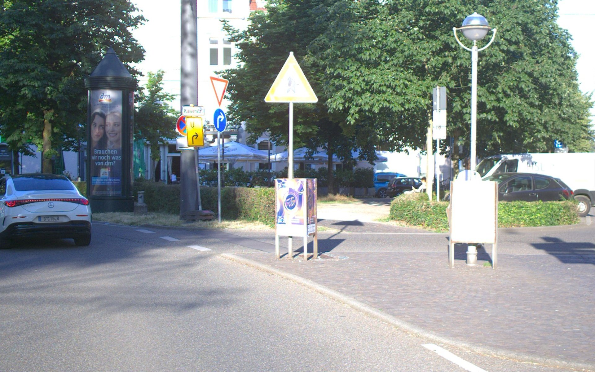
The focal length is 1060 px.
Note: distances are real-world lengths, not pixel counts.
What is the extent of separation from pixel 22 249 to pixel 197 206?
7.85m

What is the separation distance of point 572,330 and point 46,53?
29621mm

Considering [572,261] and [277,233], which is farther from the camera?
[277,233]

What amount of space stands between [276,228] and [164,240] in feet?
10.1

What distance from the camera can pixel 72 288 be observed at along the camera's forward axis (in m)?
14.1

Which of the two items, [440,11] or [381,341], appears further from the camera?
[440,11]

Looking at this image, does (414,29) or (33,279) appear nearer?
(33,279)

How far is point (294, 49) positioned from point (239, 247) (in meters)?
19.9

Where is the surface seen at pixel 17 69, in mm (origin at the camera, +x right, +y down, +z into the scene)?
(-9269, -3712, 35362)

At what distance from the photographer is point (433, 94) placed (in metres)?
31.5

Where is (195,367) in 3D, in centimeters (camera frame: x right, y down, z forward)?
(-79, 145, 836)

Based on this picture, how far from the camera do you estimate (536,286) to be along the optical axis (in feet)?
45.4

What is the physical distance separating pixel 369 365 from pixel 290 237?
15.5m

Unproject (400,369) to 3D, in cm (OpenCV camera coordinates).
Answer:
(81, 144, 821)

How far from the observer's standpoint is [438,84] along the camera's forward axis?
103ft

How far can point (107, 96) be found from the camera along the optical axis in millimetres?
34319

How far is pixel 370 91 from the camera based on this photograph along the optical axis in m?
31.1

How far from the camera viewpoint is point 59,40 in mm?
35942

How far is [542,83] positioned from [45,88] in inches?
642

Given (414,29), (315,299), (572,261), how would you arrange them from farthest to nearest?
(414,29), (572,261), (315,299)

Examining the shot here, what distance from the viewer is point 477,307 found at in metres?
11.8

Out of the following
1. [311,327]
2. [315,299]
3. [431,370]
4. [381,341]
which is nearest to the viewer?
[431,370]

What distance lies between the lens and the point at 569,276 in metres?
15.5
